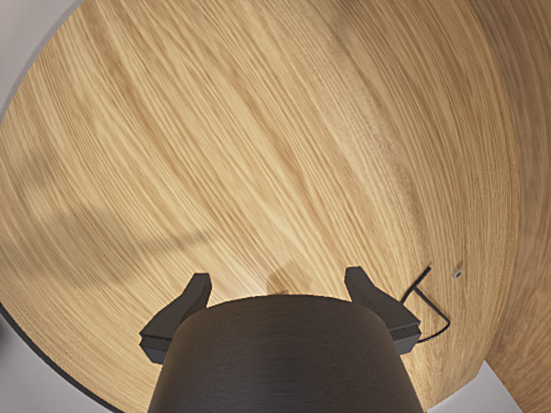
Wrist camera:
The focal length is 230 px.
How much distance separates the camera from the nut at 456,273 (centimetres)? Reply in plain English. Its depth is about 25 cm.
How much distance separates the camera from the spot at 326,76 (centimetres)? Reply in plain English. Its depth is about 17 cm.
How much distance separates the camera from the spot at 342,284 (centimetres)? Reply in plain English. Its depth is about 24 cm.
How much distance separates the camera from the spot at 244,60 (centimetres)? Reply in plain English. Its depth is about 16 cm.
How much distance separates the camera from the spot at 253,250 (centimetres)? Reply in plain English. Its depth is about 21 cm.
How much distance separates the camera from the spot at 81,142 (centimetres)? Reply in plain English. Its depth is about 16 cm.
